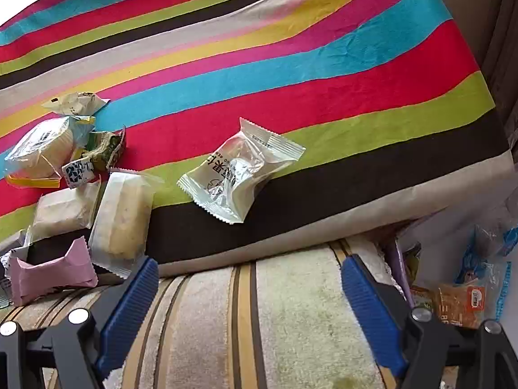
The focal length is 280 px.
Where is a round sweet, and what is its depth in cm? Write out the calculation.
Location: (241, 175)
Edge pixels: (203, 208), (272, 132)
Size in the image = √((272 − 203)² + (208 − 132)²) = 103 px
True size ≈ 7.5 cm
Depth = focal length × true size / size in the image = 280 × 7.5 / 103 = 20.4 cm
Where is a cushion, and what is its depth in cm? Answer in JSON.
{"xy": [252, 364], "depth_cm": 10.0}
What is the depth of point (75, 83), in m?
0.352
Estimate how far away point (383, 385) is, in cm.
8.6
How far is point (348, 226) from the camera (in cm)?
18.0
